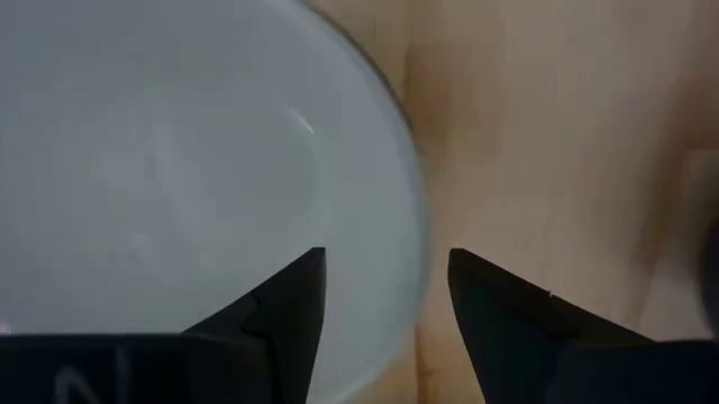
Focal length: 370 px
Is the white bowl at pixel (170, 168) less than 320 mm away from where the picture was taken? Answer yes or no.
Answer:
Yes
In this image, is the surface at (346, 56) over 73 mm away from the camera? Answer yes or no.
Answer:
Yes
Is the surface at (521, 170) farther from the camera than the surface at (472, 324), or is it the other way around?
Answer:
The surface at (521, 170)
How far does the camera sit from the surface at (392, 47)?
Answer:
170 mm
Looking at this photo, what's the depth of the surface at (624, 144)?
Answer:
181 mm
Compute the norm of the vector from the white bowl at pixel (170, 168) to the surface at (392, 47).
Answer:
136 mm
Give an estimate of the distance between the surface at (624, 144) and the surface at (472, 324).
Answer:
151 mm
